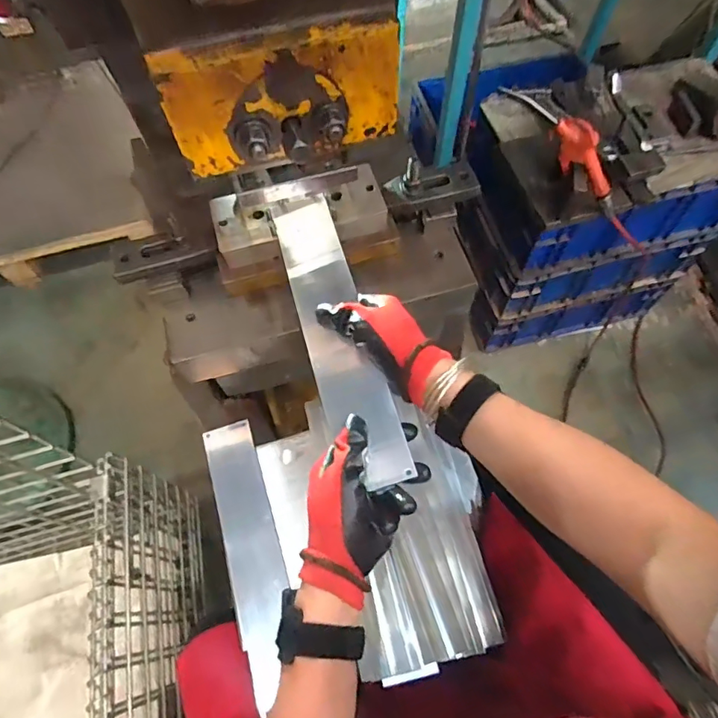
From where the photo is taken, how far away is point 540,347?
1.301m

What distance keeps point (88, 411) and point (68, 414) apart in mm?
150

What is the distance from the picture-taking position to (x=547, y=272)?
3.287 ft

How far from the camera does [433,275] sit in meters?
0.606

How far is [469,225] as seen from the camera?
1.154 metres

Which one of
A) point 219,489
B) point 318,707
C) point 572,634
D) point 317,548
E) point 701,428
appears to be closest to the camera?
point 318,707

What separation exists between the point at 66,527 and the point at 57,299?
64.9cm

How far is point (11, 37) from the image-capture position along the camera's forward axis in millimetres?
492

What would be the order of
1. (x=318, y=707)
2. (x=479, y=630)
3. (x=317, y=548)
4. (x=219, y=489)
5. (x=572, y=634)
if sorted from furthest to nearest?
(x=219, y=489) > (x=479, y=630) > (x=572, y=634) > (x=317, y=548) > (x=318, y=707)

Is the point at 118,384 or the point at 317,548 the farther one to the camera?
the point at 118,384

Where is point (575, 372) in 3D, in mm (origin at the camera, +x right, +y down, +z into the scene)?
(575, 35, 1316)

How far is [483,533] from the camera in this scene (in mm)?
572

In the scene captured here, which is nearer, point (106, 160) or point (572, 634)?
point (572, 634)

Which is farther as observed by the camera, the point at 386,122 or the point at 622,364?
the point at 622,364

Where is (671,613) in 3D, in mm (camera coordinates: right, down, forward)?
(189, 153, 299)

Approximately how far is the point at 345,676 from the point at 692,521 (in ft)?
0.842

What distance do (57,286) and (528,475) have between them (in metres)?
1.278

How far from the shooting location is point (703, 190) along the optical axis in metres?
0.886

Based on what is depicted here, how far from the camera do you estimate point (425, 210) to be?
0.586 m

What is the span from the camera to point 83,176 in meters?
1.295

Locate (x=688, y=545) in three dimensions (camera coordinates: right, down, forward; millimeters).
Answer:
(204, 115, 307)

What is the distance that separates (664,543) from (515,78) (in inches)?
40.76

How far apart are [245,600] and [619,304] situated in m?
1.094
